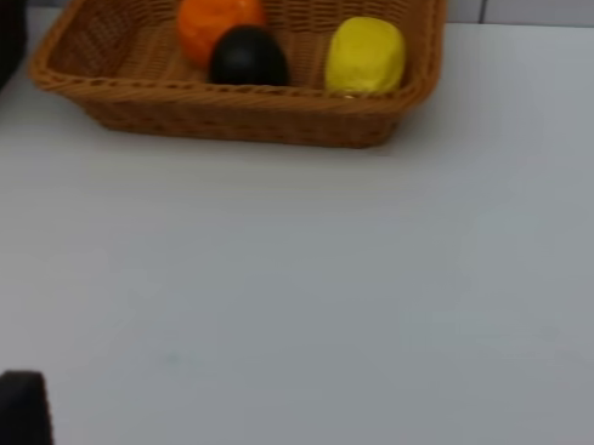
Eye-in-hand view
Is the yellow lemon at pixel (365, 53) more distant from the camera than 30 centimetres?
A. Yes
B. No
A
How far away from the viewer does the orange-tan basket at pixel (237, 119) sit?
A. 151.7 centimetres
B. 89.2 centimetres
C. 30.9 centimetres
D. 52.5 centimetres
D
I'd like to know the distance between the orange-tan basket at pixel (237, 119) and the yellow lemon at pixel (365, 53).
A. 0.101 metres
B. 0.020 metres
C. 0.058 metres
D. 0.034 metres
A
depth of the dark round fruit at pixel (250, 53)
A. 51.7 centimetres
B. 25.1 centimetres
A
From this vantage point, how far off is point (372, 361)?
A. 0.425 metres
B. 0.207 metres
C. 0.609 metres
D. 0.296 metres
A
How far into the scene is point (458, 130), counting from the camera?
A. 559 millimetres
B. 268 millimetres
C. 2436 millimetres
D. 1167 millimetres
A
